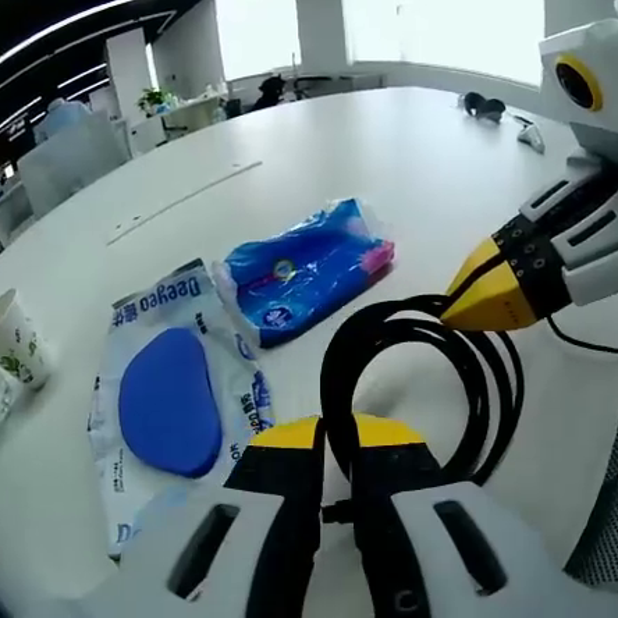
Q1. I'm wondering whether the blue pack is less wide than 100 mm.
a: Yes
b: No
A1. a

Q2. From where this photo was taken, how far away is the blue pack?
a: 227 mm
b: 109 mm
c: 25 mm
d: 52 mm
A2. a

